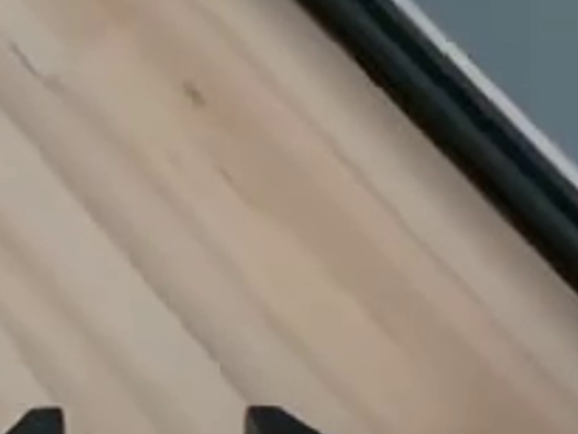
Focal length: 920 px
Q1. Find the depth of the spot at x=176, y=209.
A1. 14.4 inches

Q2. What's the z-distance of the spot at x=475, y=108 from the camera?
A2. 15.9 inches

Q3. Depth of the spot at x=184, y=71 from the viewer?
A3. 15.4 inches

Q4. How much distance separates the camera from the spot at x=413, y=23?
A4. 16.3 inches

